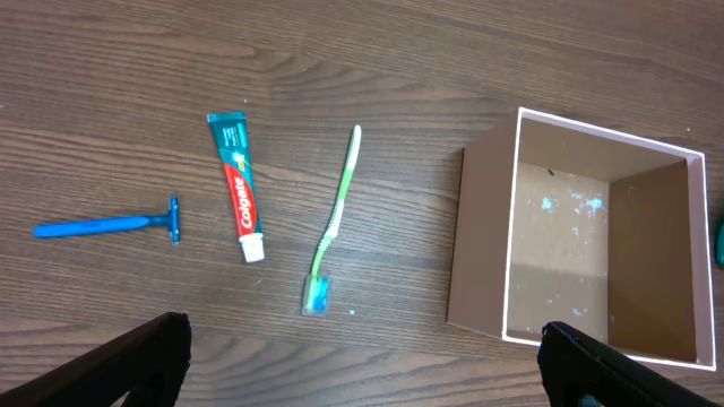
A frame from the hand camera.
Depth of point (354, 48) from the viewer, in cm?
Roughly 39.9 centimetres from the viewpoint.

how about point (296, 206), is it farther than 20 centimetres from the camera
yes

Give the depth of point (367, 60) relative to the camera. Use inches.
That's 15.7 inches.

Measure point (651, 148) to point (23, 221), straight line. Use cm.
55.3 centimetres

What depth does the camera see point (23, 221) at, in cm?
That's 30.8 centimetres.

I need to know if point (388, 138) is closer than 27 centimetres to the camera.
no

